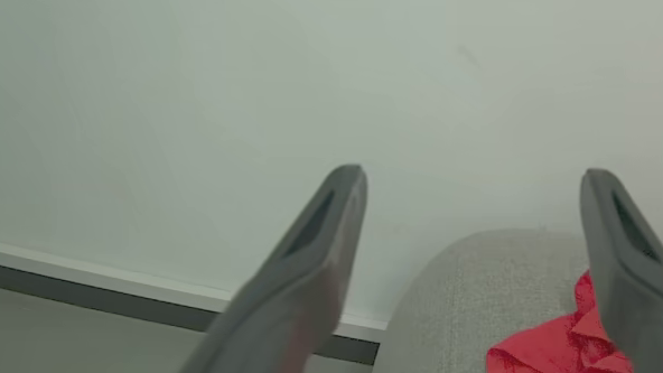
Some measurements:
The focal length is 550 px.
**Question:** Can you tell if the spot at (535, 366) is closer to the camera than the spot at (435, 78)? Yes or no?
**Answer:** Yes

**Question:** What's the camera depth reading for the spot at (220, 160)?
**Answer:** 66.7 cm

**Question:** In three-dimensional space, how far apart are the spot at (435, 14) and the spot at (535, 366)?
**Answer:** 34.8 cm

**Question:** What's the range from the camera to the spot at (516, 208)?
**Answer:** 60.5 cm

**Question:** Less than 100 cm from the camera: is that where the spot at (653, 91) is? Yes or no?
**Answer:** Yes

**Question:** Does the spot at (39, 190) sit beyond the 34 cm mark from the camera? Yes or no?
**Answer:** Yes

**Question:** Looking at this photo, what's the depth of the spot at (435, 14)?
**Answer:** 52.3 cm

